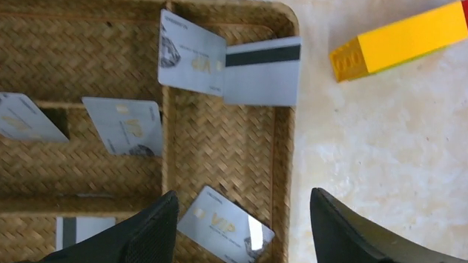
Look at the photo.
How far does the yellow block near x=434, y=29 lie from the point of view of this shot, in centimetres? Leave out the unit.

26.4

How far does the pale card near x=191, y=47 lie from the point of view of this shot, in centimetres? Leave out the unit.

26.3

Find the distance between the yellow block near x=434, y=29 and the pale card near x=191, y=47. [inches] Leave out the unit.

8.0

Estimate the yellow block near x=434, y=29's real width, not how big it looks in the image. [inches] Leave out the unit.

1.2

